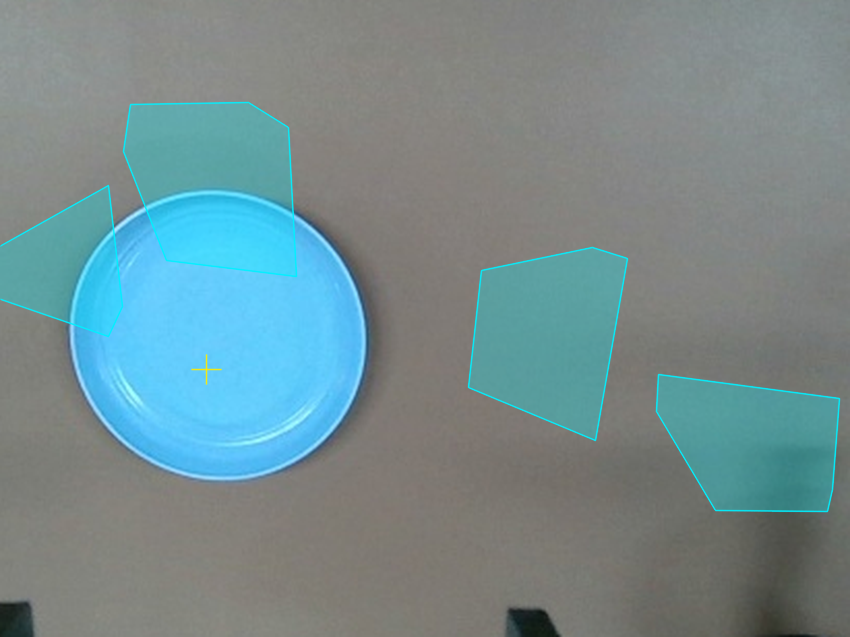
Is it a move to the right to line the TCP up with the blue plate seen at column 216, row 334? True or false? False
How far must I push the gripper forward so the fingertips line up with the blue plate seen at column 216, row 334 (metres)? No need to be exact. 0.40 meters
